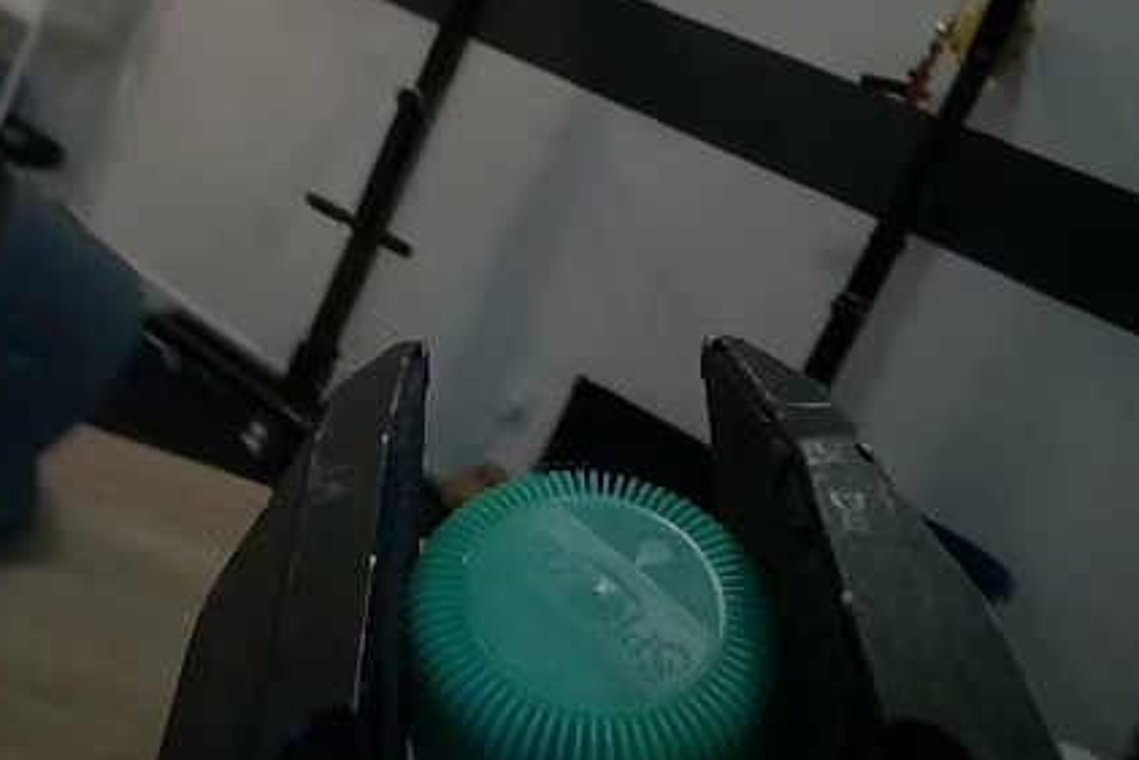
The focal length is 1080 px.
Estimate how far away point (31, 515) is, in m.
0.57
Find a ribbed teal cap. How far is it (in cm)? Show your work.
Pixel: (588, 615)
Edges: (415, 680), (769, 680)
Size in the image = 769 − 415 = 354 px
Actual size ≈ 2.5 cm
Distance = focal length × actual size ÷ size in the image = 1080 × 2.5 ÷ 354 = 7.6 cm
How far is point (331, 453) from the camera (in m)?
0.09
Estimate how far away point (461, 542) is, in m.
0.09
